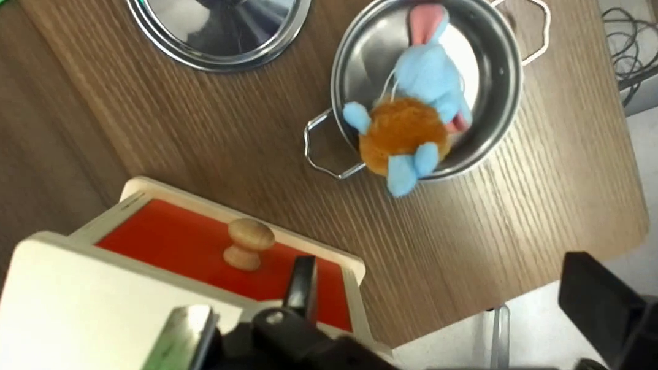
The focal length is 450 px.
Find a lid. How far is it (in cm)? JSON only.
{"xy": [224, 35], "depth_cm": 24.6}
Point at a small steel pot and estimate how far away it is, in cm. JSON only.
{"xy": [478, 38], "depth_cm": 24.6}
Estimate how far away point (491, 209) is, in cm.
29.1
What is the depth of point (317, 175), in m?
0.274
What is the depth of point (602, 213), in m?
0.299
